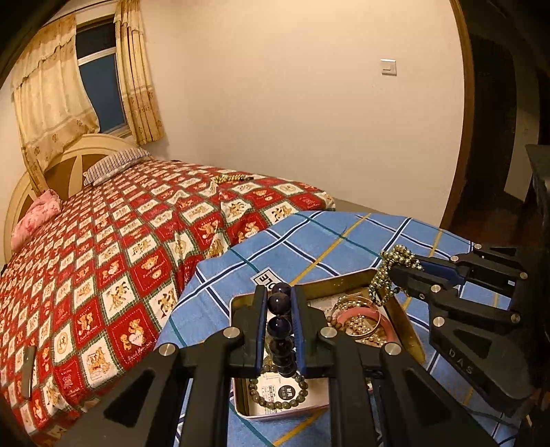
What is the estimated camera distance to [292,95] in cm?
120.4

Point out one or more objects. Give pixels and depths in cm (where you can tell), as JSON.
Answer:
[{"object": "pink bangle", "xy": [361, 311]}, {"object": "blue plaid cloth", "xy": [309, 237], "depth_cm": 37.8}, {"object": "olive-green bead bracelet", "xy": [286, 404]}]

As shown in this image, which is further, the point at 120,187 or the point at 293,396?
the point at 120,187

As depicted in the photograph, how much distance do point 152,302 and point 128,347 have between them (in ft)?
0.312

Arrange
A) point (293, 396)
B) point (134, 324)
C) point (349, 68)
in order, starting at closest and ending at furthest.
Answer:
point (293, 396) < point (134, 324) < point (349, 68)

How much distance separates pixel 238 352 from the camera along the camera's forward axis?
70 mm

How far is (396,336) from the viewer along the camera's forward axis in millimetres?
217

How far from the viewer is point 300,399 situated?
0.178 meters

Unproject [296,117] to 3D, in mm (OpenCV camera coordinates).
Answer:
(132, -825, 1295)

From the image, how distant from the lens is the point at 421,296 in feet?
0.373

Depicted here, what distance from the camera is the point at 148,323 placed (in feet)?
0.923

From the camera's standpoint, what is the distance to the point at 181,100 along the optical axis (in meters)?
1.775

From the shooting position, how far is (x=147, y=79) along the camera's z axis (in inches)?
52.33

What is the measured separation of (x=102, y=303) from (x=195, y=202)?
37.8 cm

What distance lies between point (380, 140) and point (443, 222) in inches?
25.42

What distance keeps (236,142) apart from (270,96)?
602 mm

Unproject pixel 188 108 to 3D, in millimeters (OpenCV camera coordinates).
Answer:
(-981, -1431, 1890)
